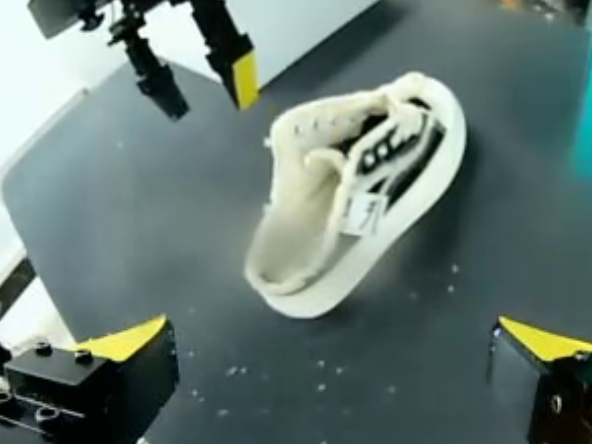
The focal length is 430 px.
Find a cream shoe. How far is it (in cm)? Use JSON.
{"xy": [351, 193], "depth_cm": 32.1}
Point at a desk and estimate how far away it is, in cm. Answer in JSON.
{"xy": [436, 394], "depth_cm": 26.6}
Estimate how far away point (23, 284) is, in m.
1.483
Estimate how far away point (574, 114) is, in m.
0.403
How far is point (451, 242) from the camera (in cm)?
34.6
